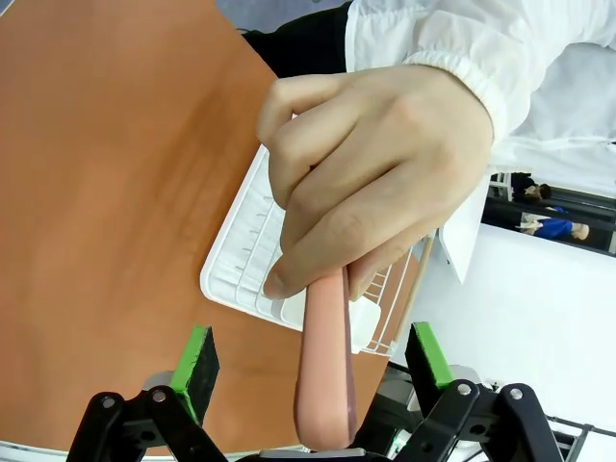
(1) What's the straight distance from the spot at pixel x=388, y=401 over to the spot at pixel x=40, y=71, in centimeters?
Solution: 227.0
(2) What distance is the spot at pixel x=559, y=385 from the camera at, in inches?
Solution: 45.3
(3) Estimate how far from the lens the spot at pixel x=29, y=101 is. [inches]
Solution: 9.3
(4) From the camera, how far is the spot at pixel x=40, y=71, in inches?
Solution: 9.4
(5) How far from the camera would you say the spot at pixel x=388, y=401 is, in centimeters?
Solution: 200.3
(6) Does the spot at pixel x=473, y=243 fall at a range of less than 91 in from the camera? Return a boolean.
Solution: true
